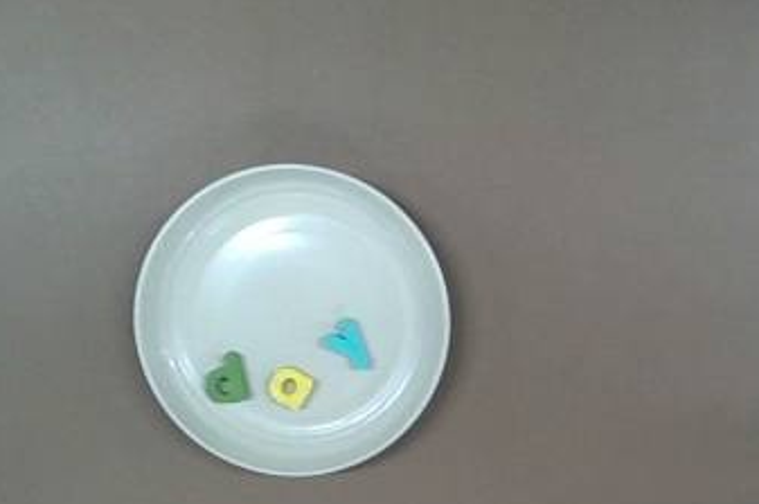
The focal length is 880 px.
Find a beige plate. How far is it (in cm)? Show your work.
Position in the image: (289, 244)
Edges: (134, 320), (451, 320)
Apparent span = 451 − 134 = 317 px
Physical span ≈ 20.2 cm
Distance from the camera = focal length × physical span ÷ apparent span = 880 × 20.2 ÷ 317 = 56.1 cm
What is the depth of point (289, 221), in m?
0.564
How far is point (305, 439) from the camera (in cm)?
57.9
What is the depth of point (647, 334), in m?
0.581
